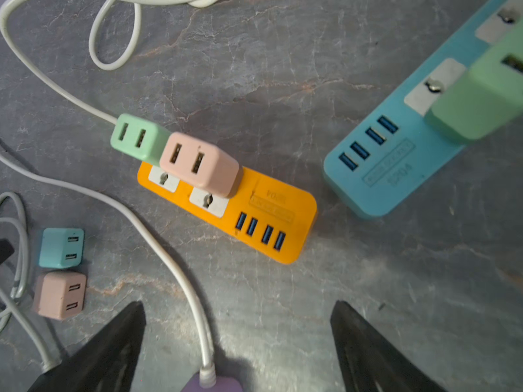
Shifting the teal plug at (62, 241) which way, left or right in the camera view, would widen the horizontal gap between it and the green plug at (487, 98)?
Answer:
left
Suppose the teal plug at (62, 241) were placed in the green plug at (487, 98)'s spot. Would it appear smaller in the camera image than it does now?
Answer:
no
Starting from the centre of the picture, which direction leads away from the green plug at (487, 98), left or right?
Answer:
left
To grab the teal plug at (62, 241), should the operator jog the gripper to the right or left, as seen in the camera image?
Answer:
left
